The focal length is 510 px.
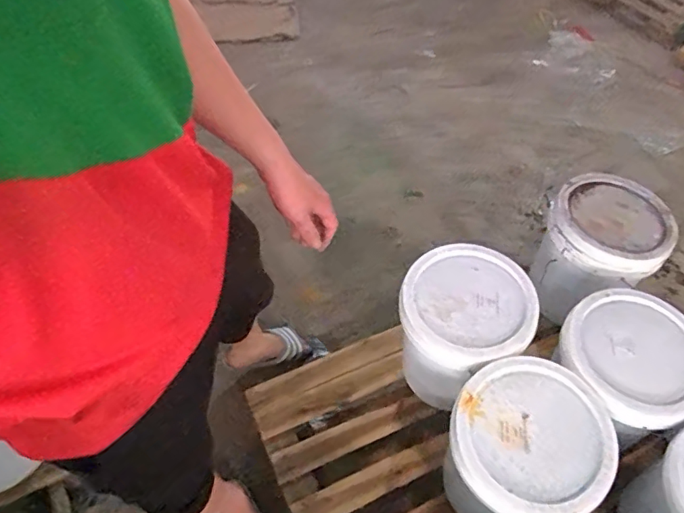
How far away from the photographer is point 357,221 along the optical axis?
2033 mm

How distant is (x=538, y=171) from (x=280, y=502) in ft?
5.622

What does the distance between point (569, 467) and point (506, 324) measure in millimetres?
309

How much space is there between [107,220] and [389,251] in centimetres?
155.5

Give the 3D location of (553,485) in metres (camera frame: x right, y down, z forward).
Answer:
(0.378, 0.408, 0.885)

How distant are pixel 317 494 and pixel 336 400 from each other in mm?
244

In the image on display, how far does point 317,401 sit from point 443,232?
0.813 metres

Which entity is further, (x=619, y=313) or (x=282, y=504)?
(x=282, y=504)

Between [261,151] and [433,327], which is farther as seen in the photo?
[433,327]

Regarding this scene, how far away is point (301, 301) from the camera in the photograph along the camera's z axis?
1707mm

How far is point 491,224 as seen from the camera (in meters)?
1.938

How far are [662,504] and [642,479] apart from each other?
0.052 meters

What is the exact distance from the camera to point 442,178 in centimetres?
218.6

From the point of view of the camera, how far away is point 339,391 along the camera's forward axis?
1435mm

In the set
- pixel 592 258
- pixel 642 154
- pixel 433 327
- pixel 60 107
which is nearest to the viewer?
pixel 60 107

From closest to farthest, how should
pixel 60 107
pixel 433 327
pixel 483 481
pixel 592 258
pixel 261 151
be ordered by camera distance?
pixel 60 107
pixel 261 151
pixel 483 481
pixel 433 327
pixel 592 258

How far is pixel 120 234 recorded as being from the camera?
0.377m

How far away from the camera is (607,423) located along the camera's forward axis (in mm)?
946

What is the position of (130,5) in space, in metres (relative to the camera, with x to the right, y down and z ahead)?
(-0.128, -0.153, 0.328)

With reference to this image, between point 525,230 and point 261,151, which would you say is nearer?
point 261,151

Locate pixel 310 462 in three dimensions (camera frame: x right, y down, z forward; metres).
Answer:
(-0.077, 0.526, 1.332)

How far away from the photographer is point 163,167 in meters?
0.398

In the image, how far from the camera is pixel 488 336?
3.539ft
